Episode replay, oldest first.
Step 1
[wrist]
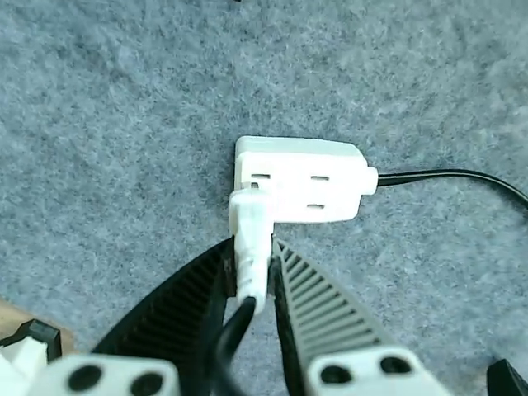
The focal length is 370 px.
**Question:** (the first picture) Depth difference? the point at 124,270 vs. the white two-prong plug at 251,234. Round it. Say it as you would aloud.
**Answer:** Five centimetres.

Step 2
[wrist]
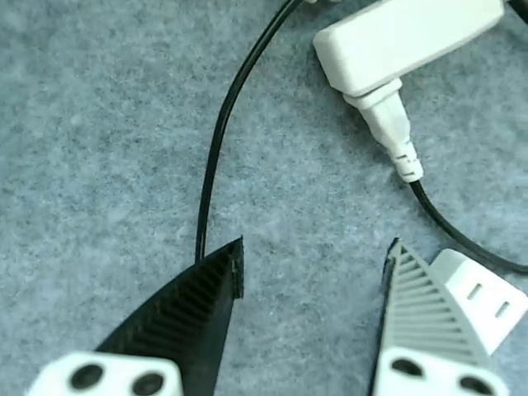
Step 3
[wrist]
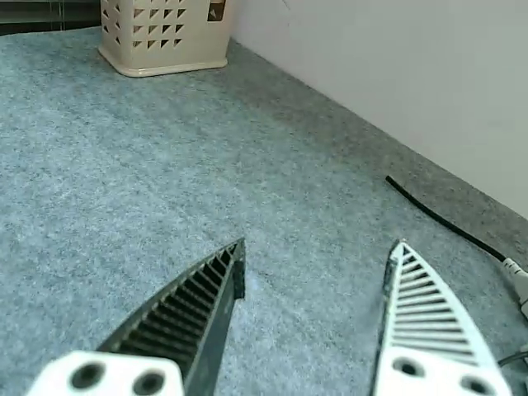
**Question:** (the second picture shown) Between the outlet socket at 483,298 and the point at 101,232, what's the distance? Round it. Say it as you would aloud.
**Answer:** Fourteen centimetres.

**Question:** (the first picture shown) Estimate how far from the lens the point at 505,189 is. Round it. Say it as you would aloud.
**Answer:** Seventeen centimetres.

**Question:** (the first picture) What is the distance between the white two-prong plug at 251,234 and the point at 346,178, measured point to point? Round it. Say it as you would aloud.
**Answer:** Four centimetres.

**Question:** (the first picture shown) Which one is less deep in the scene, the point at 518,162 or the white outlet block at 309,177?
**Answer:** The white outlet block at 309,177.

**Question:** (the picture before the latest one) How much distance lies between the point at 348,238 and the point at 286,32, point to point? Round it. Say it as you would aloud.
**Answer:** Eight centimetres.

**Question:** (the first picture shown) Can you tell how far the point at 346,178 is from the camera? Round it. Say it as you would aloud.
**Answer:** Fourteen centimetres.

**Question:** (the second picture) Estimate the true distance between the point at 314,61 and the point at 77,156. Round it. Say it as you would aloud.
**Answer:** Nine centimetres.

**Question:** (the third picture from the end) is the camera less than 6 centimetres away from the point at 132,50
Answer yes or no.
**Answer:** No.

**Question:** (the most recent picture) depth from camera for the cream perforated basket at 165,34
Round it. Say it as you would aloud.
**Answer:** Thirty-seven centimetres.

